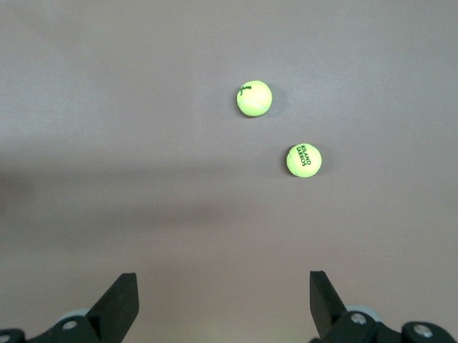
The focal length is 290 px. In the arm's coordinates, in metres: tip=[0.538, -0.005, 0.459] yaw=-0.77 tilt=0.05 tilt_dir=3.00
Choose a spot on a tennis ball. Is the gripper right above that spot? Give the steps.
Tennis ball: pixel (253, 97)
Where the gripper would land: (243, 168)
Error right in the image ≈ 0.021 m
Error up in the image ≈ 0.140 m
Image right, in the arm's axes = (cos(yaw), sin(yaw)) = (cos(-0.77), sin(-0.77)) = (0.718, -0.696)
Image up, in the arm's axes = (-sin(yaw), cos(yaw)) = (0.696, 0.718)
Move = error right × image right + error up × image up = 0.021 × (0.718, -0.696) + 0.140 × (0.696, 0.718) = (0.113, 0.086) m
New position = tip + move = (0.538, -0.005) + (0.113, 0.086) = (0.651, 0.081) m
Distance to move = √(0.113² + 0.086²) = 0.142 m
Lined up (within 0.02 m)? 0.142 ≥ 0.02, so no
